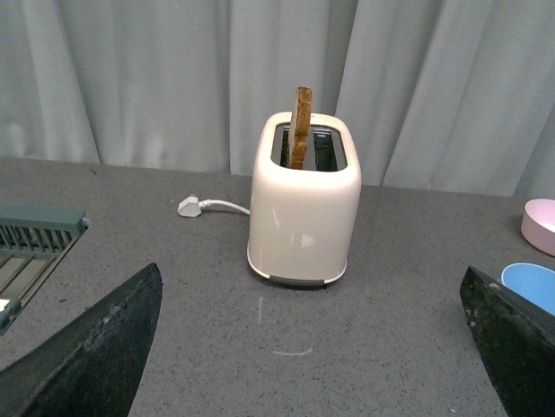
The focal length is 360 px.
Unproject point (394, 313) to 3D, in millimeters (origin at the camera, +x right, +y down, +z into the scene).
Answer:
(148, 133, 453)

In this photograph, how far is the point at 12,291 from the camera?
50.5 cm

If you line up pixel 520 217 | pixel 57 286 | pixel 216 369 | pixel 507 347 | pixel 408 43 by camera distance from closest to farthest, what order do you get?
pixel 507 347 → pixel 216 369 → pixel 57 286 → pixel 408 43 → pixel 520 217

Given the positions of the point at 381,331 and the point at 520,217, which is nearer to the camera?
the point at 381,331

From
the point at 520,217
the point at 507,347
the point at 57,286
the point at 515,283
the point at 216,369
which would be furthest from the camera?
the point at 520,217

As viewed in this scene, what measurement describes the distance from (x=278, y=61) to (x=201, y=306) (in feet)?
1.361

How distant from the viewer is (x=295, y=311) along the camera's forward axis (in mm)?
444

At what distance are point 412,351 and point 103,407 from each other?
40.3 cm

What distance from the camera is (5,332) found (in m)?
0.397

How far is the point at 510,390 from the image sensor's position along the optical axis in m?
0.081

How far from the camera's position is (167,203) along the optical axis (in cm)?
62.8

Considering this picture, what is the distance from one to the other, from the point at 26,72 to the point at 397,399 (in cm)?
78.5

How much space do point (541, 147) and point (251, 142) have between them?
1.802 ft

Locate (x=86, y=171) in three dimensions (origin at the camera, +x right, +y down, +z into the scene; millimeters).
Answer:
(-382, -74, 711)

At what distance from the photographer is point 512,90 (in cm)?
60.6

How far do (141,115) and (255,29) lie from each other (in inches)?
10.76

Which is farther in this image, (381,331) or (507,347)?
(381,331)

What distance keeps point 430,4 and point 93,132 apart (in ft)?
2.116

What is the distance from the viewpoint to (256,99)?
64.6 cm

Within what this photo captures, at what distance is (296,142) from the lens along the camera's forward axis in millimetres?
396

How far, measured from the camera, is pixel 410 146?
2.199 feet

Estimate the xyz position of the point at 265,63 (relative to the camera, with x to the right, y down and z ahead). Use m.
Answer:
(-0.021, -0.246, 0.610)
